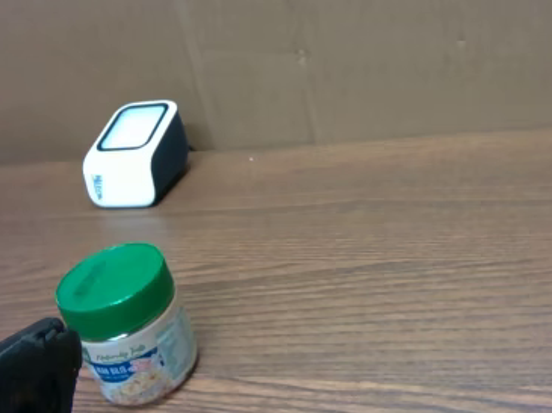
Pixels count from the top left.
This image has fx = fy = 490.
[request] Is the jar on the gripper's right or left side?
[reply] Easy: left.
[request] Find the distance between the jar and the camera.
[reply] Close to 27.8cm.
